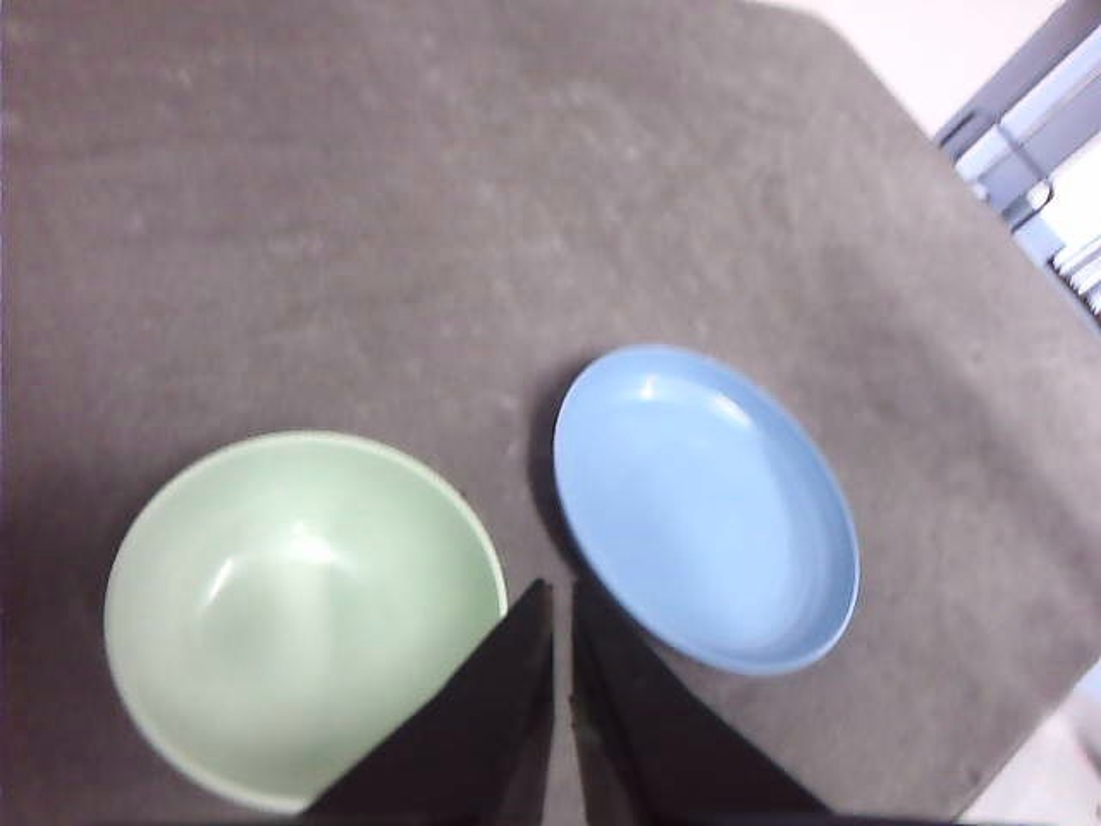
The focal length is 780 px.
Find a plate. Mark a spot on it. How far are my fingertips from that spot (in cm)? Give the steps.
Where the fingertips would meet: pixel (569, 601), depth ≈ 12.3 cm
Plate: pixel (709, 515), depth ≈ 45.9 cm
Ahead = object depth − fingertip depth = 45.9 − 12.3 = 33.6 cm
Right of the fingertips ≈ 8.5 cm
Down from the fingertips ≈ 3.0 cm
Total distance = √(ahead² + right² + down²) = √(33.6² + 8.5² + 3.0²) = 34.8 cm
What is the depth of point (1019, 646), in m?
0.53
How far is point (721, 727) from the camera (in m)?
0.08
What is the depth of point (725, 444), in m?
0.50
